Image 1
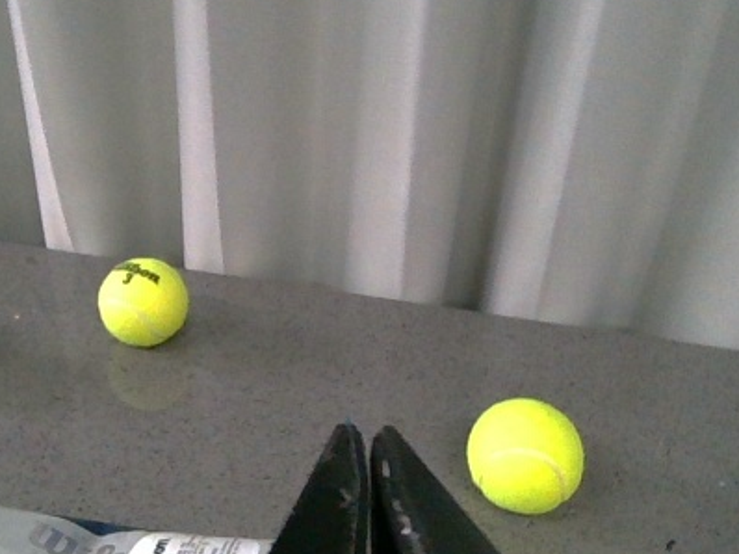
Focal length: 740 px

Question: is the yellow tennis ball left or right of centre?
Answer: Left.

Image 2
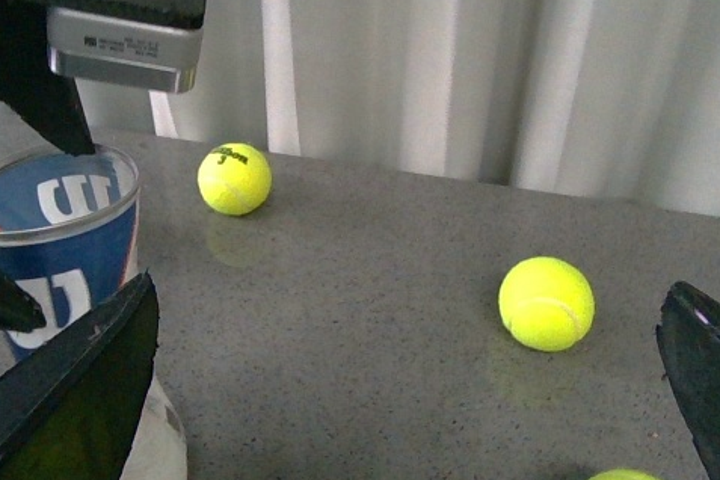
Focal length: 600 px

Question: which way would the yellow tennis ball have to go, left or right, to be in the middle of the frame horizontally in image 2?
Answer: Left.

